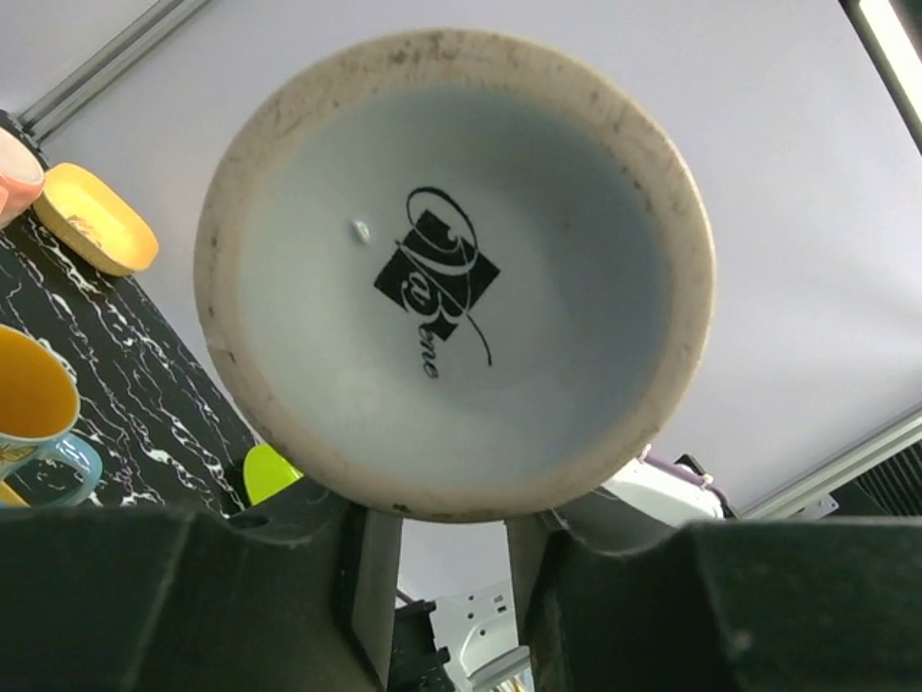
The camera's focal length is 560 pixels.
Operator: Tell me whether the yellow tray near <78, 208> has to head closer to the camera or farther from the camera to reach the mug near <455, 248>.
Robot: closer
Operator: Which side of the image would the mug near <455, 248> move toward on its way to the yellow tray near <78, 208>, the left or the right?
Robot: left
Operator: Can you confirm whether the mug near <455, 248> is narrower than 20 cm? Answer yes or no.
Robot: yes
